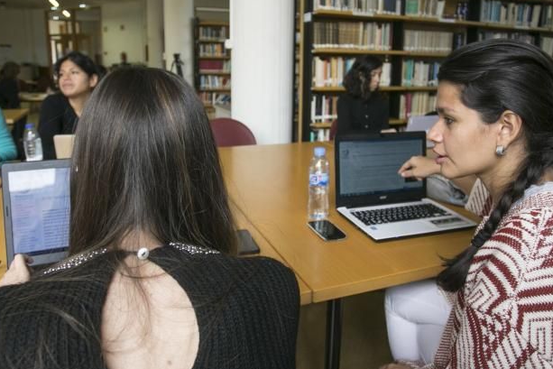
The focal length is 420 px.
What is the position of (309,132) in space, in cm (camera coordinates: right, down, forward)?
(32, -51, 402)

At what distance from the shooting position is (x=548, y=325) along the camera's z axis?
2.49 feet

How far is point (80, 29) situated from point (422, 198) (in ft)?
59.8

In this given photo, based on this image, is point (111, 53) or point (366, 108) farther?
point (111, 53)

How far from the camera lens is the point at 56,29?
16.7m

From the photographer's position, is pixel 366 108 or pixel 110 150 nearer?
pixel 110 150

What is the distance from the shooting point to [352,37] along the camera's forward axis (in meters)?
3.90

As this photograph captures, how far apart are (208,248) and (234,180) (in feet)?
4.36

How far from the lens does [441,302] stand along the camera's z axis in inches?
52.4

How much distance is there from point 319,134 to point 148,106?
140 inches

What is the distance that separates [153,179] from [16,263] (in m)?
0.40

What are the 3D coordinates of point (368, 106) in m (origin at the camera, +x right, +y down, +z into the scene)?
(0.69, -0.59, 3.14)

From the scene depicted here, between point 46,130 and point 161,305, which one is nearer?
point 161,305

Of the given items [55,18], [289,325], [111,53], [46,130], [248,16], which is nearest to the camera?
[289,325]

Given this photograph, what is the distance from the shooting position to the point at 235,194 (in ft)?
6.01

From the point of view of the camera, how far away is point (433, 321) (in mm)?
1338

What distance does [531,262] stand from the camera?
2.49 feet

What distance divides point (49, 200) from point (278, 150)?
1679mm

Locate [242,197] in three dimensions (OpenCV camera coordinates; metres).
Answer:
(-0.14, 0.05, 1.80)

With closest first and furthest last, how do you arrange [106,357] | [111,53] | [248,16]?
1. [106,357]
2. [248,16]
3. [111,53]

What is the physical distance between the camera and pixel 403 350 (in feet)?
4.61

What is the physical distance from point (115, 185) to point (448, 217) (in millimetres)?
1216

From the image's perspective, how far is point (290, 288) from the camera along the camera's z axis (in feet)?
2.21
